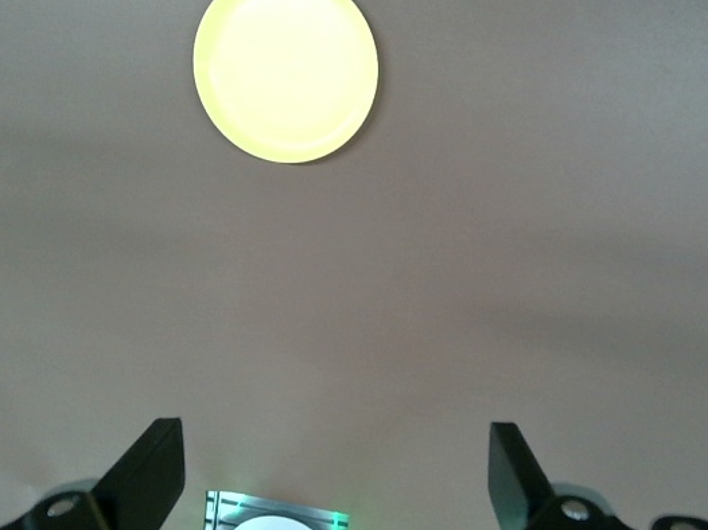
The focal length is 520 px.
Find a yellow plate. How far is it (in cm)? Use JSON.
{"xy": [284, 47], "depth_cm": 52.2}
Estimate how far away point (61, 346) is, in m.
0.648
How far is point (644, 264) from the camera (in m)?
0.574
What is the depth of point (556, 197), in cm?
55.7
